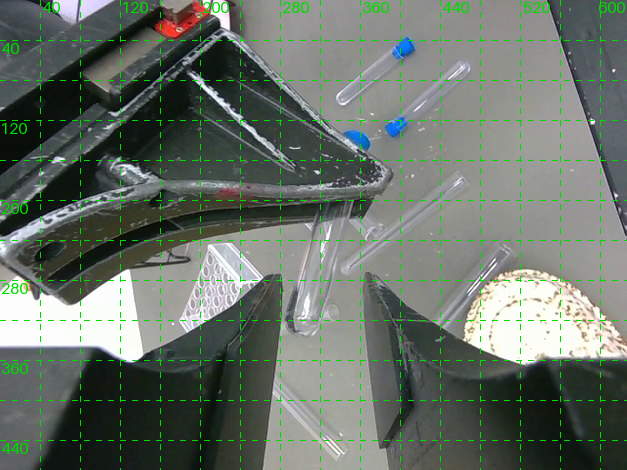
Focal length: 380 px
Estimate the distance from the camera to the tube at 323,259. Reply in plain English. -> The depth is 132 mm.
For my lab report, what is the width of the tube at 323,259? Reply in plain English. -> Probably around 11 mm.
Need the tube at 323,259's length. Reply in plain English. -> About 50 mm, I think.
